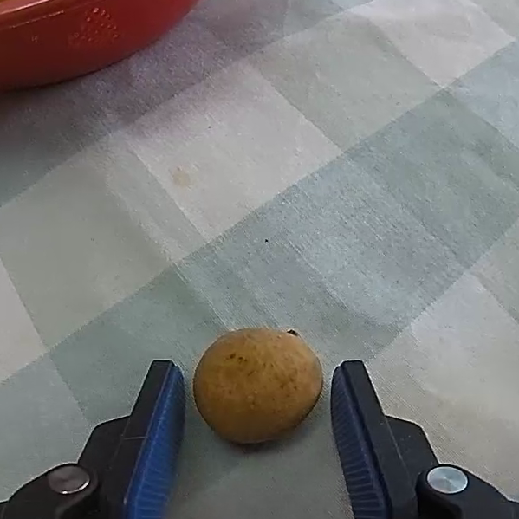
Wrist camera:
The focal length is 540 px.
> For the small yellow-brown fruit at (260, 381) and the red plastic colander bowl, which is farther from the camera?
It's the red plastic colander bowl.
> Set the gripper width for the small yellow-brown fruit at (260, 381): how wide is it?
It measures about 1.1 inches.
